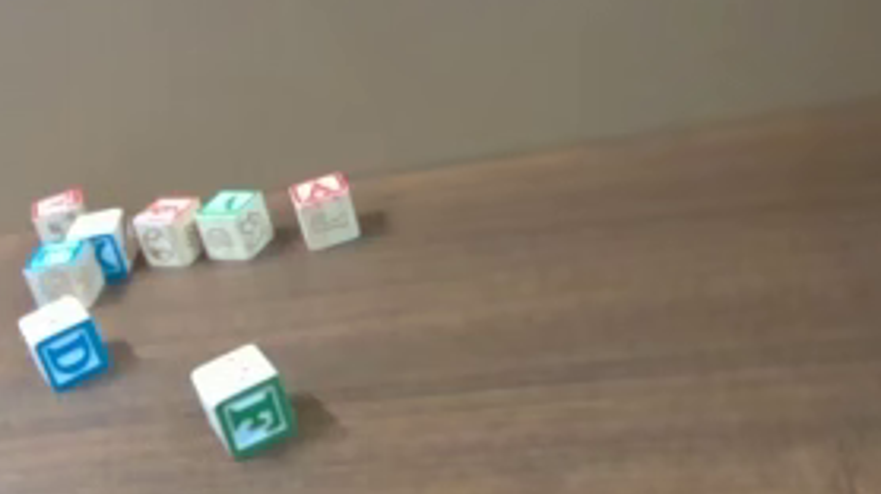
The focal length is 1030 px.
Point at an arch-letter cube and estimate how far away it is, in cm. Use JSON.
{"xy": [236, 384], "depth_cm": 41.6}
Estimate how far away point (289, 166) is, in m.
0.657
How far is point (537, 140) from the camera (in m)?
0.632
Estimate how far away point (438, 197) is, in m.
0.603
